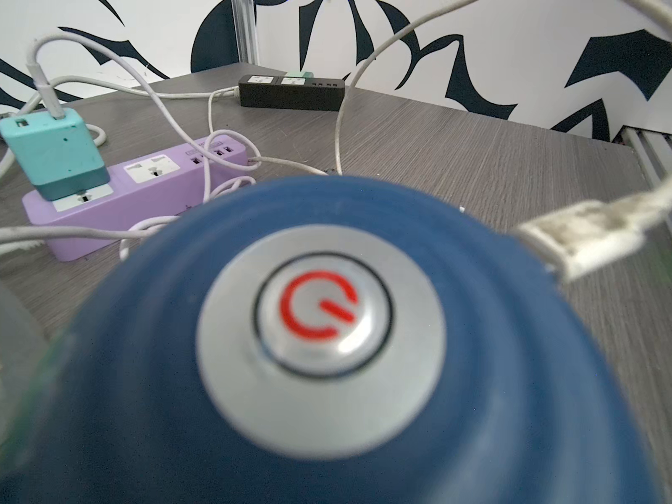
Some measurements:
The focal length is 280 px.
What's the distance to the point at (651, 381) from the camera position? -> About 0.163 m.
How far off is the point at (189, 412) from the point at (651, 381)? -> About 0.226 m.
Say the depth of the point at (189, 412). -> About 0.064 m.
Which object has the greater depth, the point at (60, 265) or the point at (631, 36)? -> The point at (631, 36).
Need depth of the point at (8, 29) from the camera. -> About 0.343 m.
Let me know the depth of the point at (644, 128). -> About 0.419 m.
